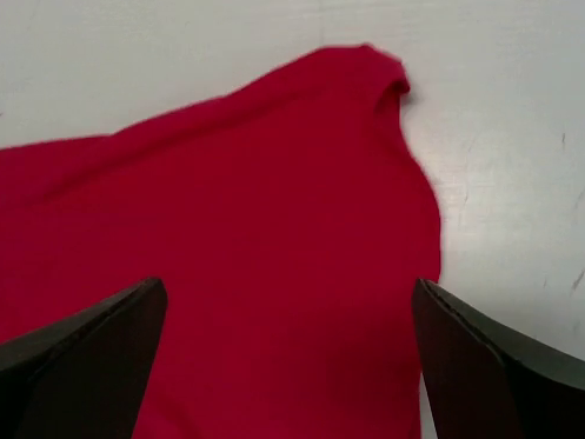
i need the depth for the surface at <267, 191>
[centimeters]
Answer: Roughly 29.8 centimeters.
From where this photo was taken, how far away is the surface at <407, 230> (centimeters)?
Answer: Roughly 27.3 centimeters.
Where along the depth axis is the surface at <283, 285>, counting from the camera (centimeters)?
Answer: Roughly 29.5 centimeters.
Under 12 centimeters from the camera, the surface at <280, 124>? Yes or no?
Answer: No.
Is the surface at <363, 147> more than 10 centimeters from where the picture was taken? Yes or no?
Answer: Yes.
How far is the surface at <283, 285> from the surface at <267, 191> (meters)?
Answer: Roughly 0.061 meters.
